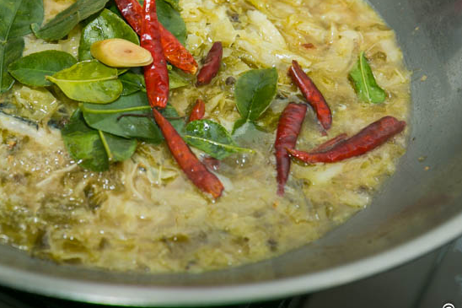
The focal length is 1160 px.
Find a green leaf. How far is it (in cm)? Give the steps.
Position in the image: (130, 118)
Endpoints: (81, 110), (184, 124)
Apparent size = √((184 − 81)² + (124 − 110)²) = 104 px
Actual size ≈ 4.7 cm
Depth = focal length × actual size ÷ apparent size = 1160 × 4.7 ÷ 104 = 52.4 cm
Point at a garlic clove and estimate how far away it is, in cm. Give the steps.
Position in the image: (120, 53)
Endpoints: (89, 48), (151, 58)
Apparent size = √((151 − 89)² + (58 − 48)²) = 63 px
Actual size ≈ 3.0 cm
Depth = focal length × actual size ÷ apparent size = 1160 × 3.0 ÷ 63 = 55.2 cm
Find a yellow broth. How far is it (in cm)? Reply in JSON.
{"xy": [144, 186], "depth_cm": 52.1}
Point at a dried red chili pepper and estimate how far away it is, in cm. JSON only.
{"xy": [156, 50], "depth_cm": 55.6}
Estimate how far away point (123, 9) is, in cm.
57.6
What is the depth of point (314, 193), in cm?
52.4
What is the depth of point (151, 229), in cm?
50.5
